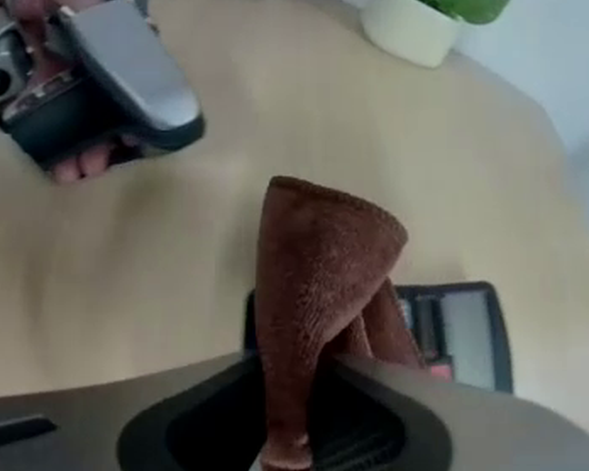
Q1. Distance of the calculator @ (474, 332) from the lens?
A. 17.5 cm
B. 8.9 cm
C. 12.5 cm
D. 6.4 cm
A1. C

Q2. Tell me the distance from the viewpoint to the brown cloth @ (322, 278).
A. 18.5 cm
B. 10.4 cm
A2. B

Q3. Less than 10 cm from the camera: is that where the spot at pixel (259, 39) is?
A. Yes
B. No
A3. B

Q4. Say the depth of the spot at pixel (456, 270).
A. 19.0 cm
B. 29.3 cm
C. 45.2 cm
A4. A

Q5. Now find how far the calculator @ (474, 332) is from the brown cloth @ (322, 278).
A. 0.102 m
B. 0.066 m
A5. A

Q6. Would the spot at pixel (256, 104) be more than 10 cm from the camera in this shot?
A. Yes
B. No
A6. A

